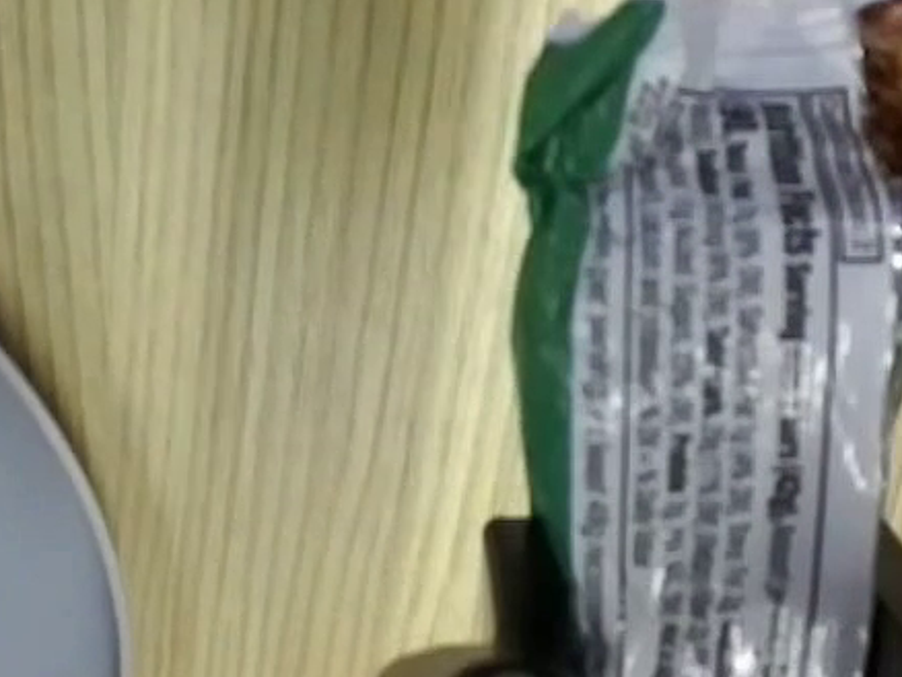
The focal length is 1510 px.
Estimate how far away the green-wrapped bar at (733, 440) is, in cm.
13.5
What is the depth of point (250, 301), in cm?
29.6
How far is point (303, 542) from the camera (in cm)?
32.8
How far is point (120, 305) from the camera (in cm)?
29.4
